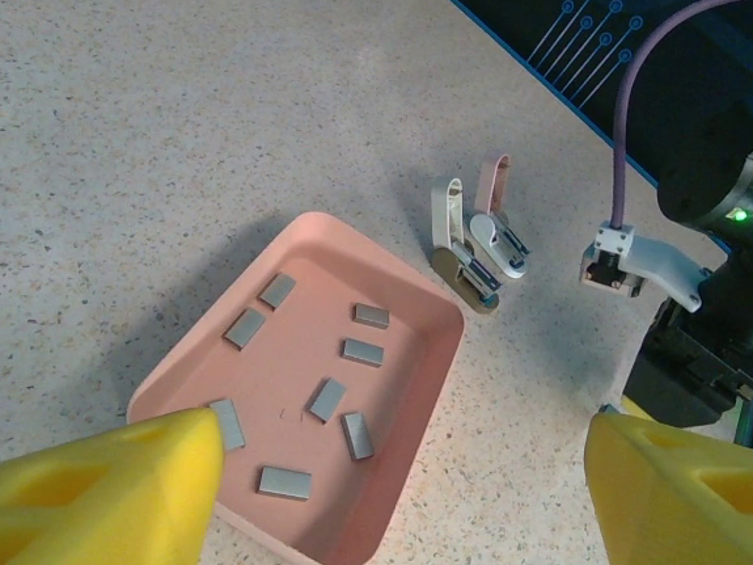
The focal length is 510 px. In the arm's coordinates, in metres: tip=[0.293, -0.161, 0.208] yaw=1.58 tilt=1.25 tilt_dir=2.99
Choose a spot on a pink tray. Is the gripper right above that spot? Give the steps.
Pink tray: at (335, 528)
Where the gripper would land: below the image
Offset right in the image ~ 0.054 m
Offset up in the image ~ 0.035 m
Image right, in the arm's axes = (cos(yaw), sin(yaw)) = (cos(1.58), sin(1.58)) = (-0.009, 1.000)
Image up, in the arm's axes = (-sin(yaw), cos(yaw)) = (-1.000, -0.009)
Move = offset right * image right + offset up * image up = 0.054 * (-0.009, 1.000) + 0.035 * (-1.000, -0.009) = (-0.035, 0.054) m
Target = tip + move = (0.293, -0.161) + (-0.035, 0.054) = (0.258, -0.107) m
Distance to move = sqrt((-0.035)**2 + 0.054**2) = 0.064 m
Lined up (within 0.02 m)? 0.064 >= 0.02, so no
